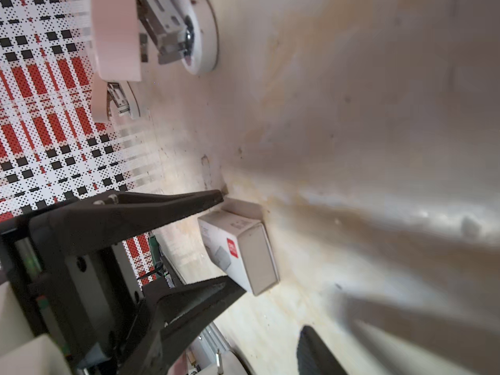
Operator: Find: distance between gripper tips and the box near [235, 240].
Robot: 1.6 in
